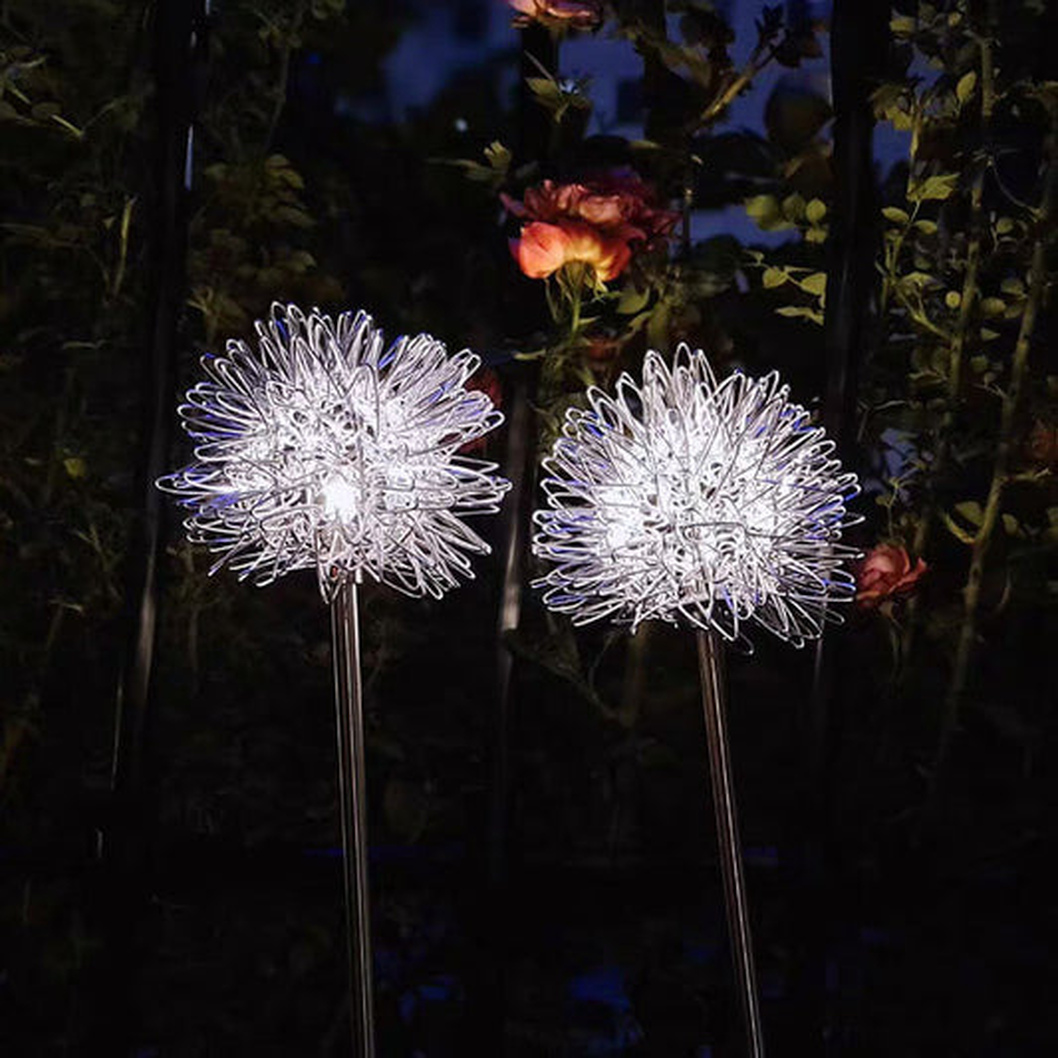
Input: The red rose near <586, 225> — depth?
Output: approx. 103.6 centimeters
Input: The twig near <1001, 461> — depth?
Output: approx. 108.8 centimeters
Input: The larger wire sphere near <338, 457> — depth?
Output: approx. 89.2 centimeters
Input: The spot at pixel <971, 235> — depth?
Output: approx. 109.2 centimeters
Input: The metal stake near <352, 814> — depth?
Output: approx. 90.7 centimeters
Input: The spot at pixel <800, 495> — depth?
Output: approx. 90.3 centimeters
